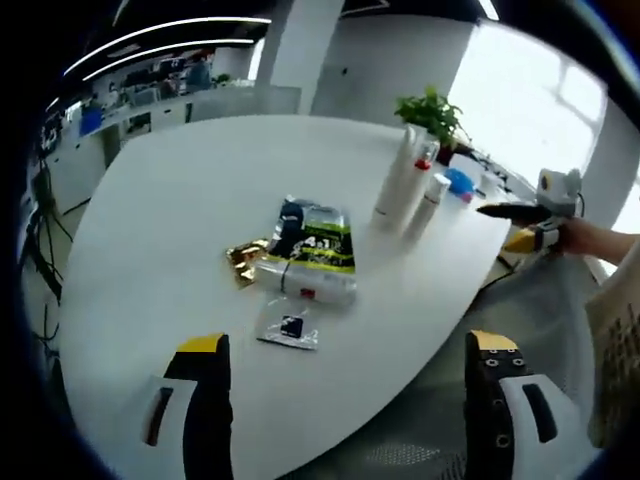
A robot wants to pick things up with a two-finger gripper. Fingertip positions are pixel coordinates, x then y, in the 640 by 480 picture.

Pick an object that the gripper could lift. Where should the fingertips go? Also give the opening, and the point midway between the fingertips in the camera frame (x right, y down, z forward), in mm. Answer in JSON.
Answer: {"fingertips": [[286, 306], [301, 264]], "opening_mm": 63, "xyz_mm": [-55, 44, 238]}

